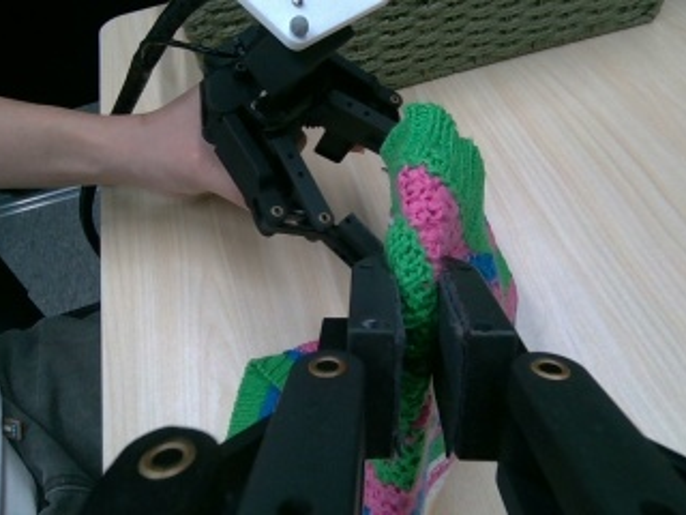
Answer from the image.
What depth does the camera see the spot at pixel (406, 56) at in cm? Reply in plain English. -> From where the picture was taken, the spot at pixel (406, 56) is about 35.9 cm away.
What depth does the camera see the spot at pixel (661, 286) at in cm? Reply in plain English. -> From where the picture was taken, the spot at pixel (661, 286) is about 25.9 cm away.
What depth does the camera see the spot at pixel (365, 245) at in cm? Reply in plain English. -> From where the picture was taken, the spot at pixel (365, 245) is about 22.1 cm away.
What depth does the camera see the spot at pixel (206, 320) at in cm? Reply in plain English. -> From where the picture was taken, the spot at pixel (206, 320) is about 29.0 cm away.
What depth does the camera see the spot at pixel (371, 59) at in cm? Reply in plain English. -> From where the picture was taken, the spot at pixel (371, 59) is about 35.5 cm away.
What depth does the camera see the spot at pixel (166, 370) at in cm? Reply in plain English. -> From where the picture was taken, the spot at pixel (166, 370) is about 27.5 cm away.
